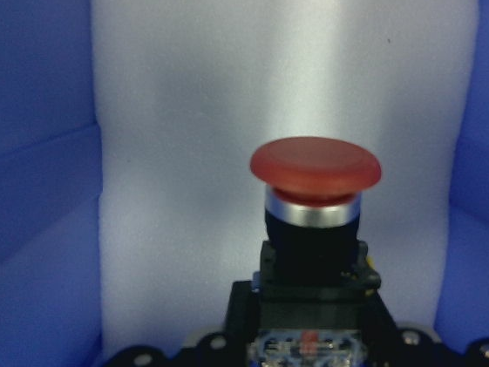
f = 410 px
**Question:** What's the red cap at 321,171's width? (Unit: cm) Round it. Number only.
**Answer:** 4

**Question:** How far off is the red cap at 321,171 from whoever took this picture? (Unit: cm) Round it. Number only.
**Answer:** 12

